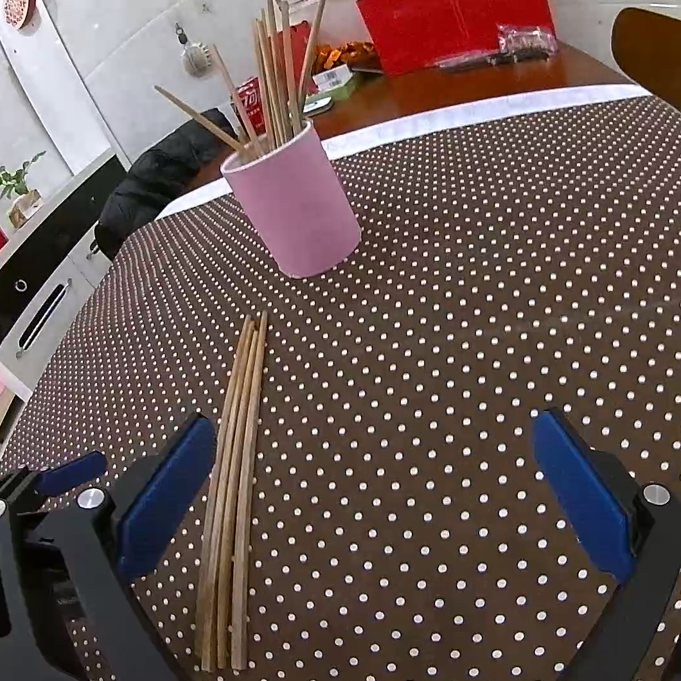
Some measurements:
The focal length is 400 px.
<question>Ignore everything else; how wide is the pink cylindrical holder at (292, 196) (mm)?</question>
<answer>77 mm</answer>
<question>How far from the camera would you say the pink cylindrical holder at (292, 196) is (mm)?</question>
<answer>282 mm</answer>
